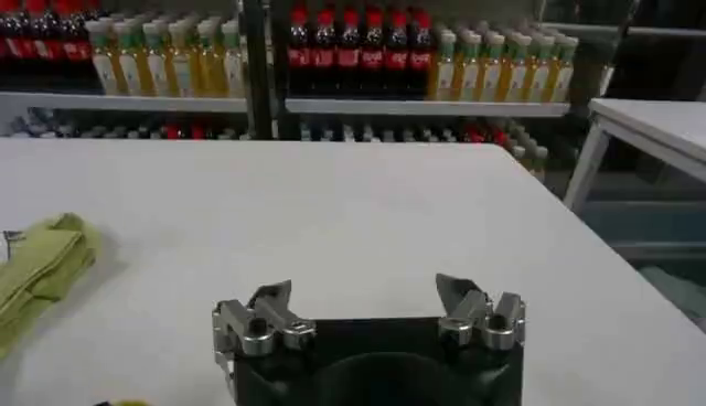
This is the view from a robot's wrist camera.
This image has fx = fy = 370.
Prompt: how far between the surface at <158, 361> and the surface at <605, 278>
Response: 40.9 cm

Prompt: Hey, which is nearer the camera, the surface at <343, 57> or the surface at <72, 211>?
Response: Going with the surface at <72, 211>.

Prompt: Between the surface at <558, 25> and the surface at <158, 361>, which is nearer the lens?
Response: The surface at <158, 361> is in front.

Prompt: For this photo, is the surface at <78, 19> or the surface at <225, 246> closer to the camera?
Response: It looks like the surface at <225, 246> is nearer.

